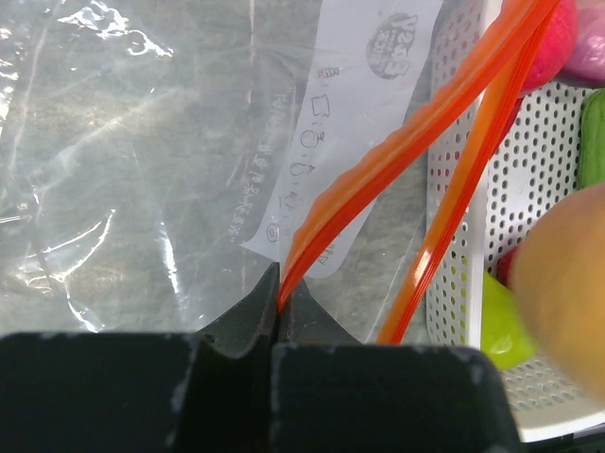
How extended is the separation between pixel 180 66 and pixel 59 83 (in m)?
0.07

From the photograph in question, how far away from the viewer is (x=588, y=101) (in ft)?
1.06

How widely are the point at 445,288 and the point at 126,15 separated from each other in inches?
11.18

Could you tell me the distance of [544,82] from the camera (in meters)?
0.24

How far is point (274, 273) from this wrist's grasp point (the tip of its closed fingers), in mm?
19

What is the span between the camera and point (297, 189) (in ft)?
0.90

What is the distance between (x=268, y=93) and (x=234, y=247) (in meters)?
0.11

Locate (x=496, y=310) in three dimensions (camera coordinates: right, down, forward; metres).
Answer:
(0.146, 0.060, 0.273)

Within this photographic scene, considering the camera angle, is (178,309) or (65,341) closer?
(65,341)

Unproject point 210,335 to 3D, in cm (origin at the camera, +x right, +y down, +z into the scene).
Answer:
(-1.9, 2.3, 7.8)

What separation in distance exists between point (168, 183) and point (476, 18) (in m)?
0.23

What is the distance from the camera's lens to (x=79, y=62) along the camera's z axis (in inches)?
8.70

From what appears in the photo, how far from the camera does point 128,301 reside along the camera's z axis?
25.4cm

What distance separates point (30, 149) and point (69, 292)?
3.65 inches

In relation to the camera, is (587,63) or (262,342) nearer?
(262,342)

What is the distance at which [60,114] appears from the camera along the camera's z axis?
0.731 feet

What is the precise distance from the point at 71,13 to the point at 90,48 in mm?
20

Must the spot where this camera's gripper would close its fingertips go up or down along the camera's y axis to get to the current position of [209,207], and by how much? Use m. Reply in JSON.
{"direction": "up", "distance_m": 0.033}

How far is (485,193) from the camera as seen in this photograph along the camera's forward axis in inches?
8.66

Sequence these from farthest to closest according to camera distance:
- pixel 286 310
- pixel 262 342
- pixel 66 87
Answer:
pixel 66 87 → pixel 286 310 → pixel 262 342

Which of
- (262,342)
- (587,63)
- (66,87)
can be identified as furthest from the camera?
(587,63)

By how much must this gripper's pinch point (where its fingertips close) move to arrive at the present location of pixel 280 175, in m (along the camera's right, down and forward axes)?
(-0.009, -0.057, 0.121)

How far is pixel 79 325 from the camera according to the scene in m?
0.25

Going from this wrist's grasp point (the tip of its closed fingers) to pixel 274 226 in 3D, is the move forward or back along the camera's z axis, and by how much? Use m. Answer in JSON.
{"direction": "forward", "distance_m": 0.126}

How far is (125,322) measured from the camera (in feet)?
0.84

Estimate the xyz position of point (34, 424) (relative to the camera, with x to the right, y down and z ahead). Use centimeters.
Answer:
(-2.1, 1.5, 2.9)

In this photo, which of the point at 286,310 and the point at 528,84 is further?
the point at 528,84
